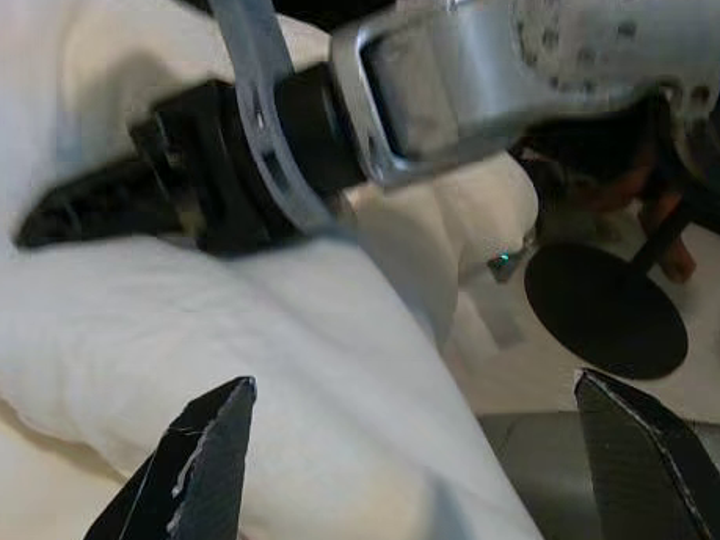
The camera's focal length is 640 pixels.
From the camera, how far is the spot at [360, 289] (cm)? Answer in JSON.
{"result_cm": 24.5}
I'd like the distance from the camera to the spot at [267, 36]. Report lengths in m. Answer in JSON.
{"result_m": 0.220}
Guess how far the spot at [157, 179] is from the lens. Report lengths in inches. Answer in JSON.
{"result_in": 8.5}
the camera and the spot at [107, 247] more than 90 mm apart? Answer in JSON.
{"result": true}
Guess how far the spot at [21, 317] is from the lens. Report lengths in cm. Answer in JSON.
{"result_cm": 19.0}
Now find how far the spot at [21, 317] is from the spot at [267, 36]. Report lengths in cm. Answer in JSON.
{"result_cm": 12.0}
